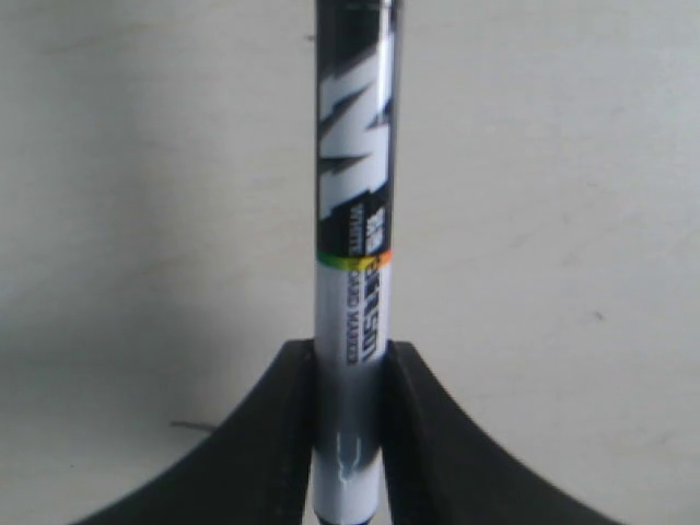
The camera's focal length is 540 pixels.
Operator: Tell which is farther away: the point at 265,22 or the marker @ 352,242.
Robot: the point at 265,22
Operator: Given the point at 430,394 and the point at 695,479, return the one farther from the camera.
Robot: the point at 695,479
Operator: Tell me the distance from the viewpoint to the point at 345,100. In inches, please.
Robot: approximately 3.4 in
Operator: Find which of the point at 181,135 and the point at 557,281 lies farther from the camera.
Robot: the point at 557,281
Operator: distance from camera to the point at 130,289? In inches, please.
Robot: approximately 5.2 in
Operator: Any idea how far the point at 181,135 is from the marker @ 352,242? In inches, please.
Robot: approximately 2.2 in
